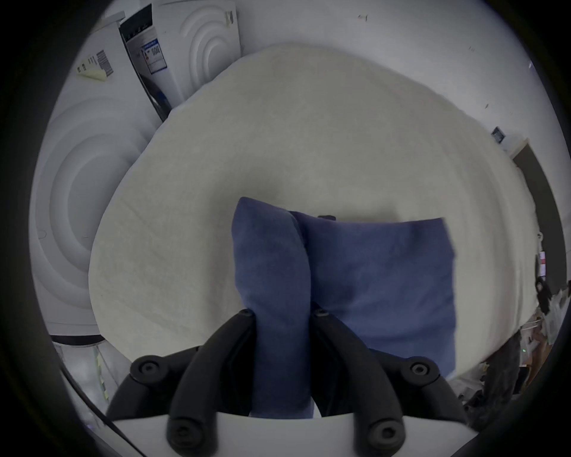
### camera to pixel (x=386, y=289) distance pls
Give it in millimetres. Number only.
122

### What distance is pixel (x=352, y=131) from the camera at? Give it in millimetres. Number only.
190

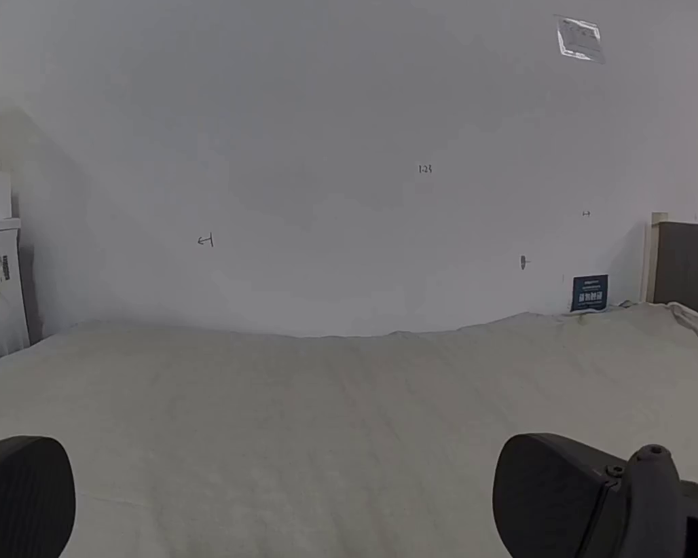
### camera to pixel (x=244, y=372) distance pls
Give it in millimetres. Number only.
770

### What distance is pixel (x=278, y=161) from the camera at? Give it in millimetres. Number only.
1030

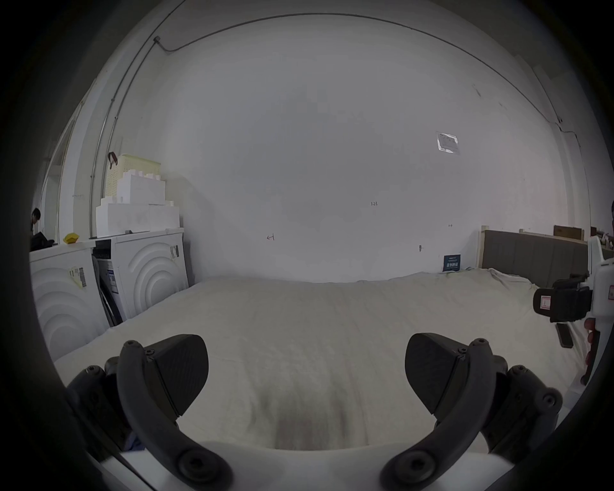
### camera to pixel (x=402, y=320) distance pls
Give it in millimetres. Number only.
547

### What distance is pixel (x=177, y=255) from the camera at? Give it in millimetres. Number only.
954

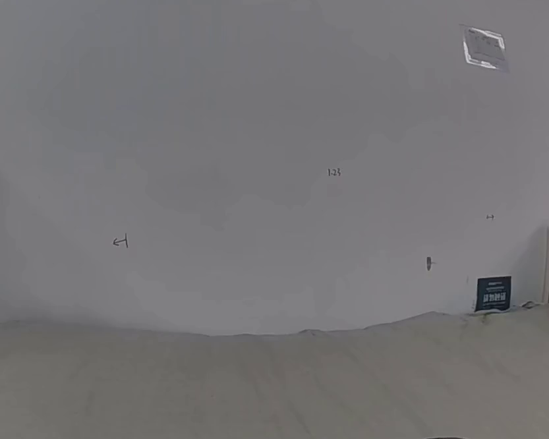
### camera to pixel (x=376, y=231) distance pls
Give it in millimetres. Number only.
1160

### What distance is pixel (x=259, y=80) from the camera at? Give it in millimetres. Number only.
1095

